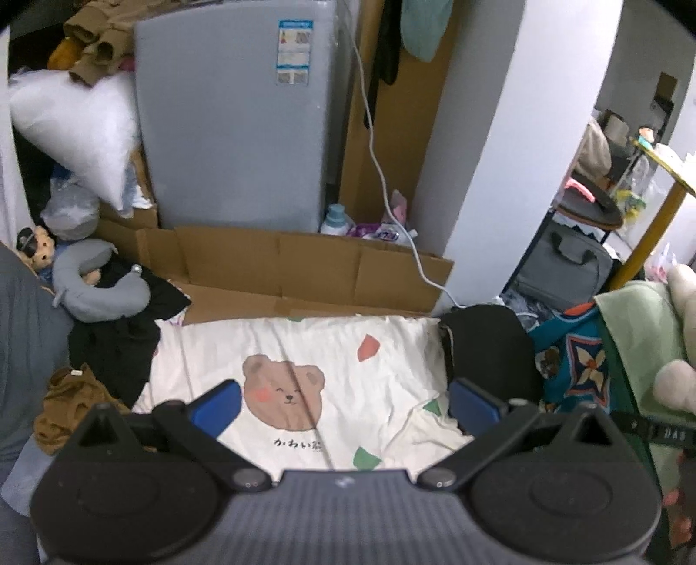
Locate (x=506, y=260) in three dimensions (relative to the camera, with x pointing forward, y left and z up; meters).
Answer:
(0.801, -0.441, 0.126)

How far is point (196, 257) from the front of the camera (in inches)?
33.01

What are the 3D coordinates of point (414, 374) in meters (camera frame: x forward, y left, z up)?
(0.795, -0.171, -0.174)

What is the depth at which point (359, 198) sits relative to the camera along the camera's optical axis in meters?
1.034

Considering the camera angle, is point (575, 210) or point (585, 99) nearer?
point (585, 99)

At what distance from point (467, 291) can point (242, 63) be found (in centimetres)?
83.8

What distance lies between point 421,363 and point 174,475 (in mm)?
802

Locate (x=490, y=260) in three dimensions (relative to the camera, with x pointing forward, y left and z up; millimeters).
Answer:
(805, -391, 126)

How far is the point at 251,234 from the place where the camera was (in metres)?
0.782

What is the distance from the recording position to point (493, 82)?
1.601 ft

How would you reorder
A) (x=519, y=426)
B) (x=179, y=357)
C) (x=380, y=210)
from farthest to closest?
(x=380, y=210), (x=179, y=357), (x=519, y=426)

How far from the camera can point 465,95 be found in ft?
2.008

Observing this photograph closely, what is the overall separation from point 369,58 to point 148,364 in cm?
97.0

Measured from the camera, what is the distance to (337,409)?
2.351 feet

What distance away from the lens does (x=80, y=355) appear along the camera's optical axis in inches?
22.37

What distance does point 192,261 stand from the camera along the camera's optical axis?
0.848 metres

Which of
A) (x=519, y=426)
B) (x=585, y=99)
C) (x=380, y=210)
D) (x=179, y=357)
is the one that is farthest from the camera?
(x=380, y=210)

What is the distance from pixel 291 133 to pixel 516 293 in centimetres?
92.7

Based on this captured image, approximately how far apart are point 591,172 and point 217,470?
4.967 feet

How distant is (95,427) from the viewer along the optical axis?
0.070 m

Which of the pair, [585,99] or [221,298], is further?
[221,298]

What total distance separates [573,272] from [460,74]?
2.401 ft

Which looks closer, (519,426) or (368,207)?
(519,426)
